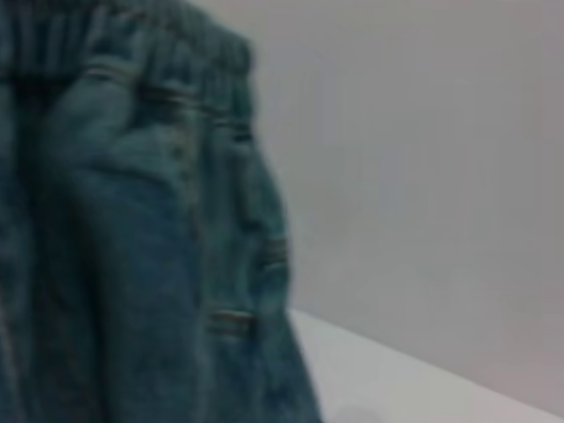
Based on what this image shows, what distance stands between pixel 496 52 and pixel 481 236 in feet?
0.357

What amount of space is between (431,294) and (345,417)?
10.3 cm

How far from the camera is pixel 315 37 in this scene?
0.444 meters

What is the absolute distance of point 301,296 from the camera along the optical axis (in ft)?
1.662

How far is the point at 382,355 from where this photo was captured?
45.4 centimetres

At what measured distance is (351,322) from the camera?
480mm

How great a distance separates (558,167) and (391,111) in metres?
0.108

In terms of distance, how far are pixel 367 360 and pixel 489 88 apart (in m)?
0.197

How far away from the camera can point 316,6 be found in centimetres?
43.8

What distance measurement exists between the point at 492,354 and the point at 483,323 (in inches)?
0.79

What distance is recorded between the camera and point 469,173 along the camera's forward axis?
0.392 m

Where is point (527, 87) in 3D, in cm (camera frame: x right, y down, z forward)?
(13.4, -6.8, 35.8)

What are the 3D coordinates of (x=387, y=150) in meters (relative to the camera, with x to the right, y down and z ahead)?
(0.069, -0.041, 0.426)

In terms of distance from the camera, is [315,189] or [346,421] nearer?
[346,421]

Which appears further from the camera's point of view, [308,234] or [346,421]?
[308,234]

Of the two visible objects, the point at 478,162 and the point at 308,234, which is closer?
the point at 478,162

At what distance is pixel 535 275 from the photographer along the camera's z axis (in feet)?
1.242

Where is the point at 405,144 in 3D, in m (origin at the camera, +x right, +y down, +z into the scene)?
(0.079, -0.043, 0.416)

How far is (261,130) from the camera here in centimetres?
49.6

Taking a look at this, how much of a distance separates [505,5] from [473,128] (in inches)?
2.76

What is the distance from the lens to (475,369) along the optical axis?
1.375 feet
